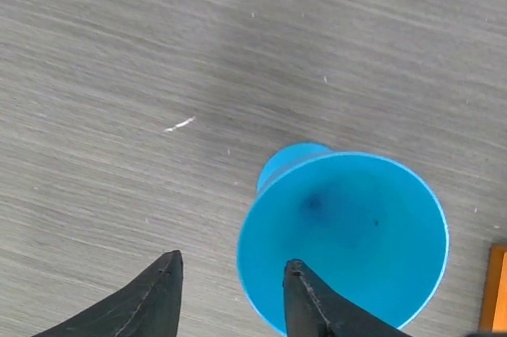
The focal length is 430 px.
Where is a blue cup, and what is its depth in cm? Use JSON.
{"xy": [368, 250], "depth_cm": 22.6}
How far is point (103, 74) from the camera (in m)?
0.323
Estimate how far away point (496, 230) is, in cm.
33.4
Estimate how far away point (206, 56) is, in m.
0.317
